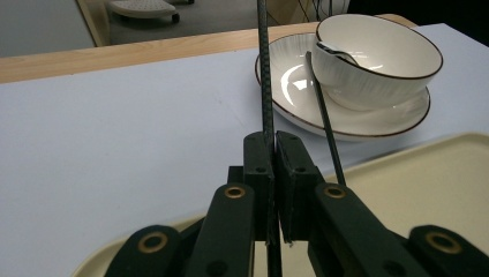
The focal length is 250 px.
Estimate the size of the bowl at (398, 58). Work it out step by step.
Actual span ≈ 9.7 cm
Edges: (313, 54), (433, 75)
Span in pixels = √((433 - 313)² + (75 - 54)²) = 122 px
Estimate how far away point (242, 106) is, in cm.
26.7
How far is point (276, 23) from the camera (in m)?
1.73
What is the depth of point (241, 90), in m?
0.28
